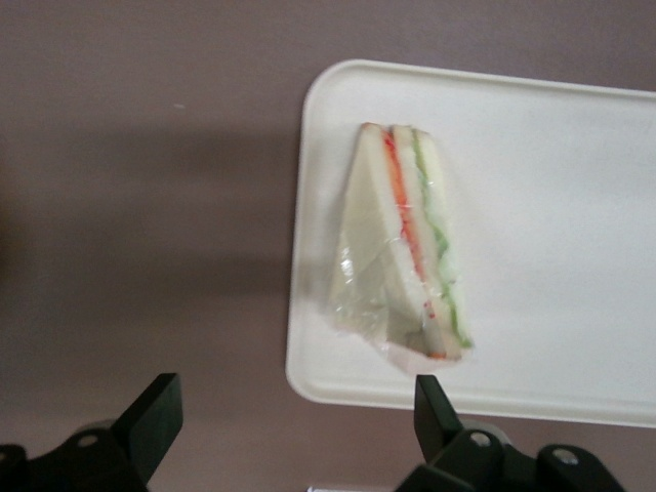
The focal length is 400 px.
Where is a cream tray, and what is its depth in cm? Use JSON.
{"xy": [554, 204], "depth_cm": 28.6}
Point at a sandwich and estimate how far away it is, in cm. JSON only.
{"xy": [409, 240], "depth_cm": 28.5}
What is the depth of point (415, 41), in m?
0.249
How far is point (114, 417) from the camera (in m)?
0.364
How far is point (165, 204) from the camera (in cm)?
28.9
